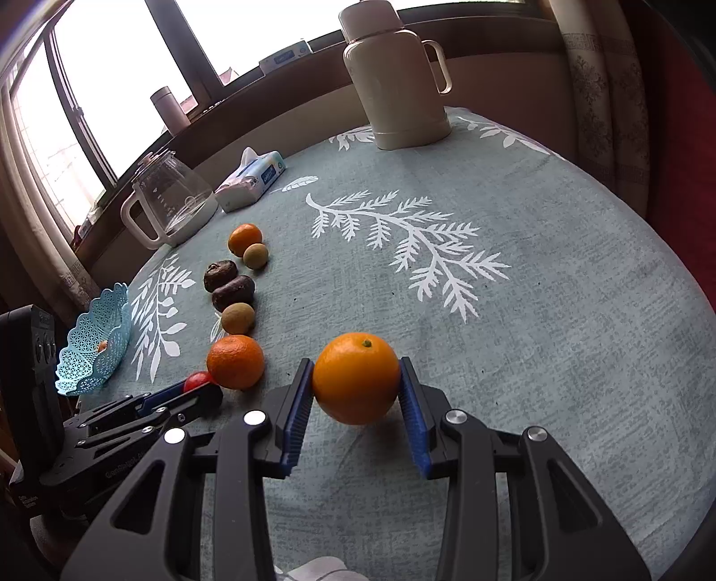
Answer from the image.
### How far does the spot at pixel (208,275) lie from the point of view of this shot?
11 in

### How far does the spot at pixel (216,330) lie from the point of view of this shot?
9 in

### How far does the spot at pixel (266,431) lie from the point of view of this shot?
3 in

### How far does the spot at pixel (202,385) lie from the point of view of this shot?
6 in

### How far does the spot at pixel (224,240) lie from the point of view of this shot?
14 in

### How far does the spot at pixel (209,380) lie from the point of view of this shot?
7 in

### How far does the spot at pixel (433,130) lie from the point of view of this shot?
13 in

